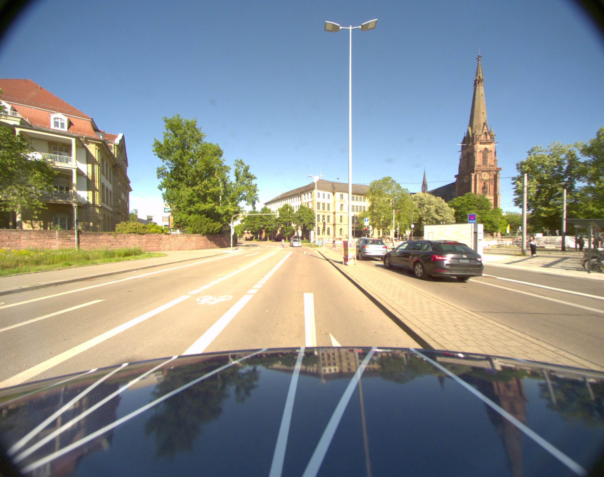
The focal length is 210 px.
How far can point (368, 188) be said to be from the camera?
6976cm

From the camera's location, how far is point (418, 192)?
69142 mm

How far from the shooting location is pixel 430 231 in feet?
64.4

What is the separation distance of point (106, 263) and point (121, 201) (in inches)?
1563

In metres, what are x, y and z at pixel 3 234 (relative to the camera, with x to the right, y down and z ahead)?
(-24.60, -0.50, 17.44)

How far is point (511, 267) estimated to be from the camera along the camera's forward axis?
12.0 meters

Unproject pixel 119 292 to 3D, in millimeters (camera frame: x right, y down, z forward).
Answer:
(-6320, 1772, 7307)

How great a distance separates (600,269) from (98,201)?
47.8 meters

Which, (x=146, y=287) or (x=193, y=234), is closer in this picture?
(x=146, y=287)

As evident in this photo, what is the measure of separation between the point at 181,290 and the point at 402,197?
63.2 metres

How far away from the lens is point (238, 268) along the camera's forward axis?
1279 cm

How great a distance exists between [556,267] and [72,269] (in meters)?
27.2

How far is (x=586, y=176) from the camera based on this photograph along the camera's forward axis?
42.1m

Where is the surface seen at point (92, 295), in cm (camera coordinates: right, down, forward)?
(-686, 179, 689)

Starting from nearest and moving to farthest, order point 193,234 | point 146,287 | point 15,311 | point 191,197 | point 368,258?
1. point 15,311
2. point 146,287
3. point 368,258
4. point 193,234
5. point 191,197

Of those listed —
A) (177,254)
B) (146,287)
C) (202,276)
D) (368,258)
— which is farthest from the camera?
(177,254)

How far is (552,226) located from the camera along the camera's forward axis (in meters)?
42.0

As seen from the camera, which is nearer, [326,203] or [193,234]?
[193,234]

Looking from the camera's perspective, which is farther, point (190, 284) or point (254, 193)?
point (254, 193)

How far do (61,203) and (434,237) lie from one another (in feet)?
139

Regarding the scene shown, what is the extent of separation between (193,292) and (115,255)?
44.1ft

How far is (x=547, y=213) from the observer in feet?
125

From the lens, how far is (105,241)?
2161cm
